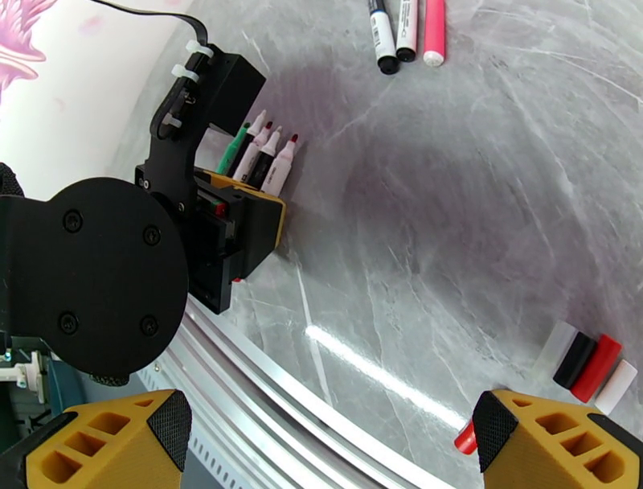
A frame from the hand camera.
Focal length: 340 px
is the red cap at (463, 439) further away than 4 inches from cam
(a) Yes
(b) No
(a)
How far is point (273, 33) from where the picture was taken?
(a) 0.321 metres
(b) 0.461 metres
(a)
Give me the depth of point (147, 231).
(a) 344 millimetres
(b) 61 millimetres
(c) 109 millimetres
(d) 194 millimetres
(c)
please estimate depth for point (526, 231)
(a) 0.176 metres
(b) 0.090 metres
(a)
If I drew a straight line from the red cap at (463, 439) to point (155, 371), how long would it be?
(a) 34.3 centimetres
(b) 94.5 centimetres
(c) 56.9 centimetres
(a)
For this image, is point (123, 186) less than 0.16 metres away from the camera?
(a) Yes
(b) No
(a)
